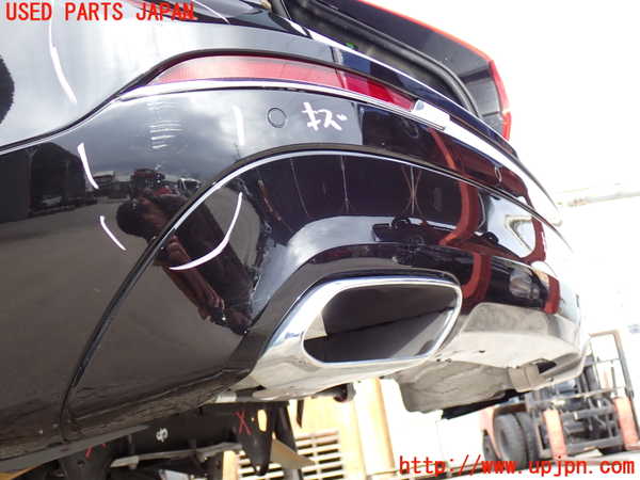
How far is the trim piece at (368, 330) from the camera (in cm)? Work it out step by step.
Endpoints: (252, 369), (460, 312)
Real size: about 23.6 cm
Apparent size = sqrt((460 - 252)^2 + (369 - 312)^2) = 216 px
Focal length: about 870 px
Distance = focal length * real size / apparent size = 870 * 23.6 / 216 = 95.1 cm
